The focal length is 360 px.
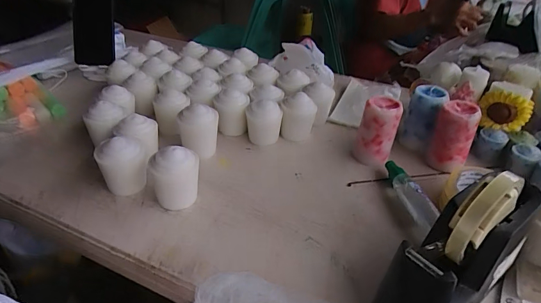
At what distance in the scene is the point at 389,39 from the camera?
1298 millimetres

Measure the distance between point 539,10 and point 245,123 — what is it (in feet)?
1.585

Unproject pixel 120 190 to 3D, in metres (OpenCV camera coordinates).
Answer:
(-0.190, 0.049, 0.448)

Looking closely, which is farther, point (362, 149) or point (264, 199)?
point (362, 149)

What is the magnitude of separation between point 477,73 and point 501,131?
9.6cm

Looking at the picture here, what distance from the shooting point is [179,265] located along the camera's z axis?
374 millimetres

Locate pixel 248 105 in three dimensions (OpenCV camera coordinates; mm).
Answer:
(-34, -72, 561)

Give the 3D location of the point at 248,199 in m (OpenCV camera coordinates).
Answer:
(-0.028, 0.062, 0.458)

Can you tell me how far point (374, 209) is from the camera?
0.467 metres

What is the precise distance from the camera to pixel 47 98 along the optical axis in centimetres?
60.5

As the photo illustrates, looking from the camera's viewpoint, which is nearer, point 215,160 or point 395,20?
point 215,160

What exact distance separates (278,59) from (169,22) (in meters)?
1.895

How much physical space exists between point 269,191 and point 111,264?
20.8cm

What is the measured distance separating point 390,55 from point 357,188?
1057 millimetres

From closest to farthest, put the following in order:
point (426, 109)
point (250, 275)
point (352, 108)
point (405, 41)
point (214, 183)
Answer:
point (250, 275), point (214, 183), point (426, 109), point (352, 108), point (405, 41)

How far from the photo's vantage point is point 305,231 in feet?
1.371

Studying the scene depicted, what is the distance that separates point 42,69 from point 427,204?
69.6 cm

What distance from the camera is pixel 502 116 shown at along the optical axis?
1.813ft

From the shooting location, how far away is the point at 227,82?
60.5 centimetres

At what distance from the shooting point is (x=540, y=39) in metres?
0.551

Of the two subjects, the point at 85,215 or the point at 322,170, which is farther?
the point at 322,170

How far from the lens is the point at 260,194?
0.470 metres

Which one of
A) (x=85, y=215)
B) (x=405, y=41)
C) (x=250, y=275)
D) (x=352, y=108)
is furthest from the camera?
(x=405, y=41)
